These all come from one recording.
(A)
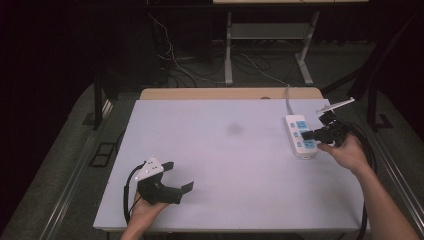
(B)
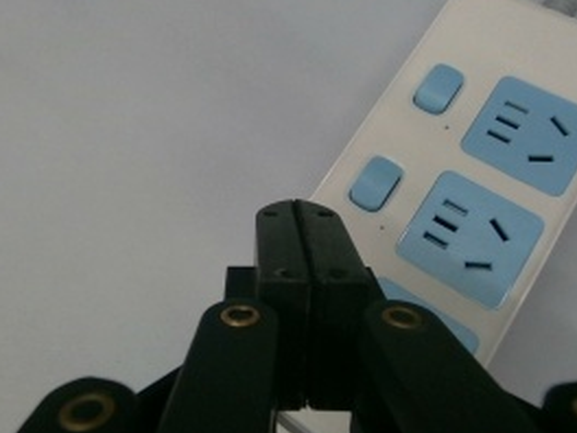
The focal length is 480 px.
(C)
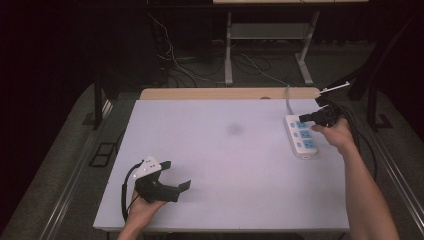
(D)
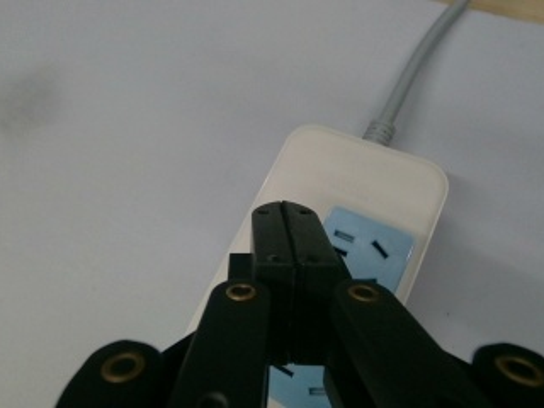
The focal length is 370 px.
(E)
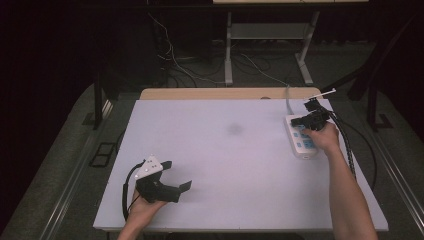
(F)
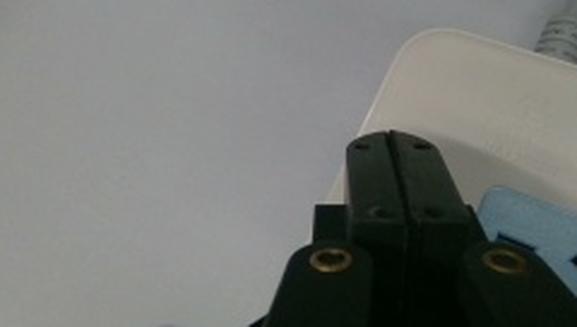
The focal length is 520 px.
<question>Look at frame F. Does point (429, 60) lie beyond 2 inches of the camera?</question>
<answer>Yes.</answer>
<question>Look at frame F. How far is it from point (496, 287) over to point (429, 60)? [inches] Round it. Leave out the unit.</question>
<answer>3</answer>
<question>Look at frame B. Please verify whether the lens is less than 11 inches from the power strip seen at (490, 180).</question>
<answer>Yes.</answer>
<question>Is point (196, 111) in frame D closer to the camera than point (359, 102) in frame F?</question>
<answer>No.</answer>
